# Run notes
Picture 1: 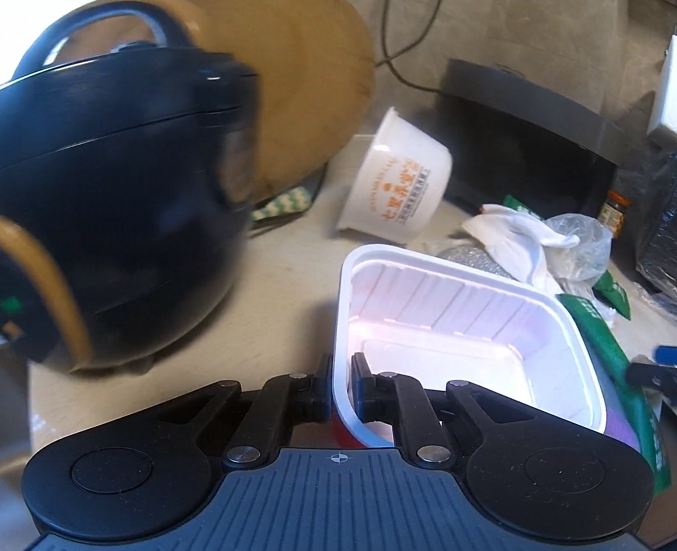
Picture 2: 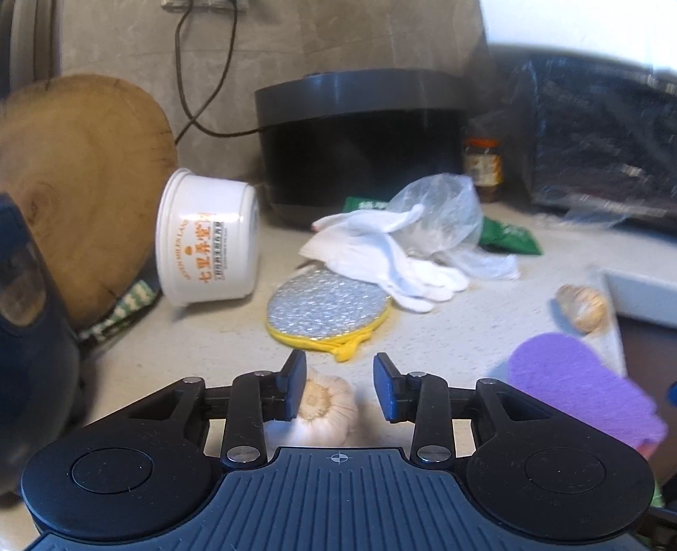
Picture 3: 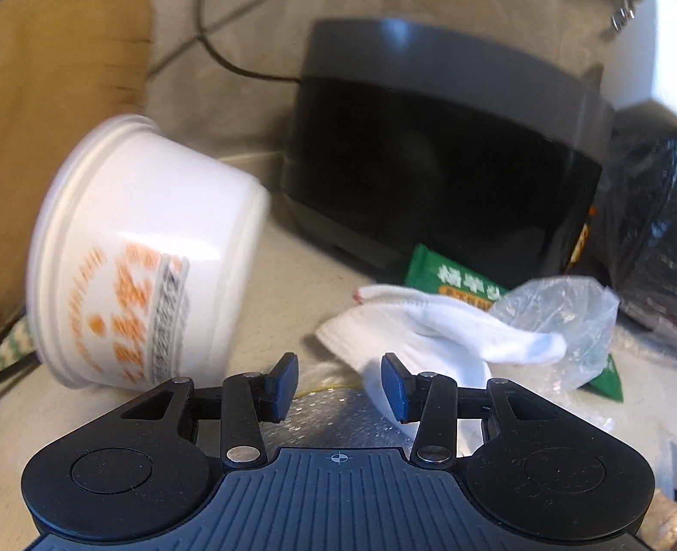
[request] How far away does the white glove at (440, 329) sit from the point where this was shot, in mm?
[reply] 171
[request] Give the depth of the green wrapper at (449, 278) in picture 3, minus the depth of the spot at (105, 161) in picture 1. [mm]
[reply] 112
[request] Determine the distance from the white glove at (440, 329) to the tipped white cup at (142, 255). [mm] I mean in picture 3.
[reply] 148
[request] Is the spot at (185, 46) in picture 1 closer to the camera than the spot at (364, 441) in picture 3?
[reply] yes
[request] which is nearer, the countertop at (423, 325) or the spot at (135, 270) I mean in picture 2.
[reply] countertop at (423, 325)
